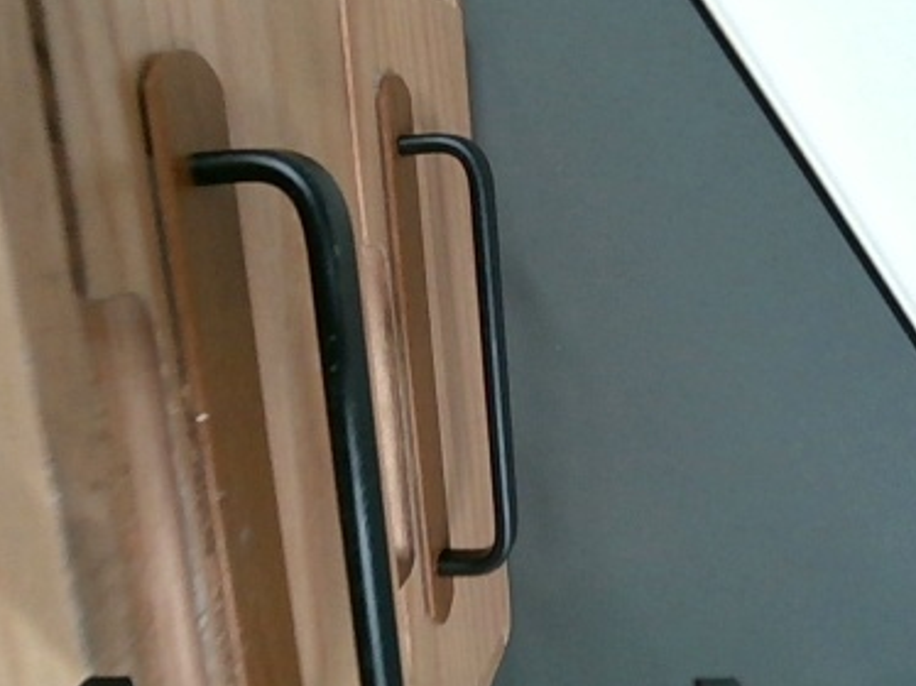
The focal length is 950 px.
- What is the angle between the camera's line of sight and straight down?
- 19 degrees
